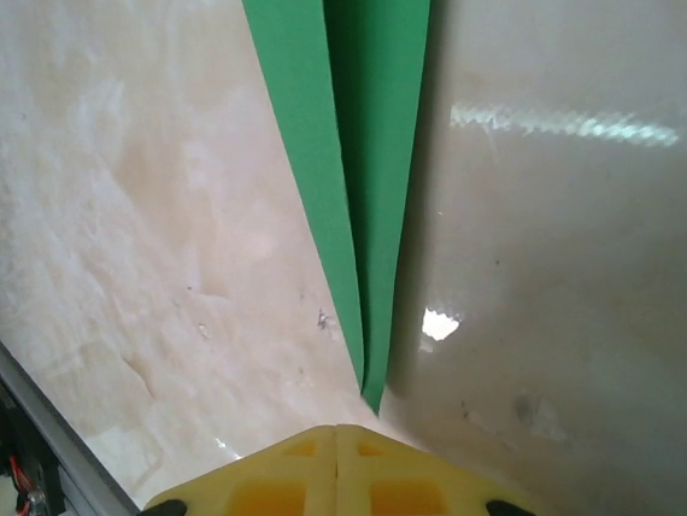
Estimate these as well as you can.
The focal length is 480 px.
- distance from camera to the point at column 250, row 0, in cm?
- ~8.8 centimeters.
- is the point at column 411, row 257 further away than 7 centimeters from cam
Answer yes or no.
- Yes.
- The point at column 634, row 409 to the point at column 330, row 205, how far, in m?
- ~0.056 meters.
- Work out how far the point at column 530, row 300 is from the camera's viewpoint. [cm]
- ~7.2 centimeters.
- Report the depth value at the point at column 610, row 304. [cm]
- ~6.4 centimeters.
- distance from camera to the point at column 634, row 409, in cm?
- ~6.5 centimeters.
